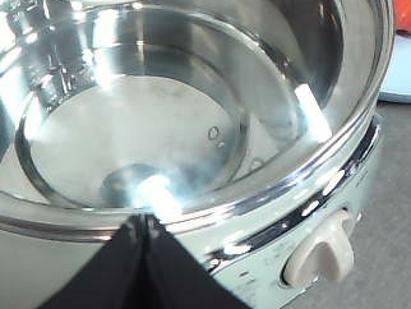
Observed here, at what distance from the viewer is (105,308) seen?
89mm

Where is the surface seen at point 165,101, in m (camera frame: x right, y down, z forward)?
(-0.023, -0.030, 0.329)

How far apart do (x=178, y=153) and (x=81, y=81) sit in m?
0.073

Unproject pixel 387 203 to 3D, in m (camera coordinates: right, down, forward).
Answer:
(0.108, 0.029, 0.365)

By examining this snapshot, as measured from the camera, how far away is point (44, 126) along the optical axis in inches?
12.70

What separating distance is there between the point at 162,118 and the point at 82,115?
0.046 meters

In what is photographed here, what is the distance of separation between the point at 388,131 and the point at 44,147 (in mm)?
223

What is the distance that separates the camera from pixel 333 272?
0.813 ft

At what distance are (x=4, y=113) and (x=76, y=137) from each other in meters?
0.043

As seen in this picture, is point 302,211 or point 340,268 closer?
point 302,211

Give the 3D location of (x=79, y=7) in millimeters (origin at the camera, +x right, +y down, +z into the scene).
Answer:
(-49, -58, 220)

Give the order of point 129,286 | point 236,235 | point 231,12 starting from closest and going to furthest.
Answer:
point 129,286, point 236,235, point 231,12

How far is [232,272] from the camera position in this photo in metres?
0.220

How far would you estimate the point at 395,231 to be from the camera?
0.355 metres

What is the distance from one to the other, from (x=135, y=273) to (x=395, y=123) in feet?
1.063

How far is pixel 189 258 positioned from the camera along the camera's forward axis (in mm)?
108

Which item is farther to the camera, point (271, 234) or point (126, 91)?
point (126, 91)

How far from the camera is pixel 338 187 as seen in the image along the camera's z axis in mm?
226

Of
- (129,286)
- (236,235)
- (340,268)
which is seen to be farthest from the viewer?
(340,268)

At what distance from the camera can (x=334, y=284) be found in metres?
0.335

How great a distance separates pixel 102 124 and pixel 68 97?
28 mm

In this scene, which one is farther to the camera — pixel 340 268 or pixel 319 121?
pixel 340 268

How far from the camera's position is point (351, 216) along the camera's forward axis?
25.2cm
